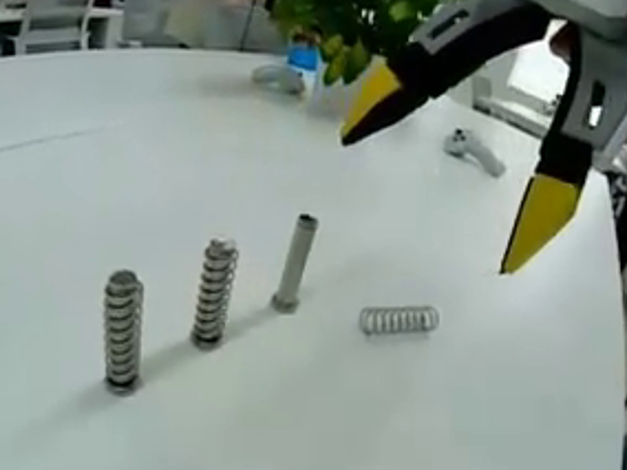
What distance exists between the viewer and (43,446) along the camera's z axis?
0.490ft

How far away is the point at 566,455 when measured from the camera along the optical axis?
215mm

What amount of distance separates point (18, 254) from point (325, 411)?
0.691 ft

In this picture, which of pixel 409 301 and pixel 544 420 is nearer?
pixel 544 420

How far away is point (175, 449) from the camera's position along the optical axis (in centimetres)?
16.9

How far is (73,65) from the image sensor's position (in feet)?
2.680

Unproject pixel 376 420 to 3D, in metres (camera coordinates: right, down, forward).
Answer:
(0.030, 0.089, 0.211)

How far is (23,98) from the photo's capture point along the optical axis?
55.4 cm

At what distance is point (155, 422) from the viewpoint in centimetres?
17.8

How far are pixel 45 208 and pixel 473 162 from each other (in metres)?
0.720

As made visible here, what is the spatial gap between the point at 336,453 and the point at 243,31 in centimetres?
153.7

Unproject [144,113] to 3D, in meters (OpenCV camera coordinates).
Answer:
(-0.221, -0.165, 0.575)

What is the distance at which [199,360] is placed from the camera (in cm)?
21.8

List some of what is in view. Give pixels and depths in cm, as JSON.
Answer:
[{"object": "loose spring", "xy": [400, 321], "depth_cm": 28.1}, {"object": "pins", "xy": [217, 294], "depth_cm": 21.4}]

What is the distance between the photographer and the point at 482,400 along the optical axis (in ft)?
0.798

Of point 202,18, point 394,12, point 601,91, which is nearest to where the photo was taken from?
point 601,91

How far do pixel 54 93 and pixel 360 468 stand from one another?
2.169 feet

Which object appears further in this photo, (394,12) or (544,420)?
(394,12)
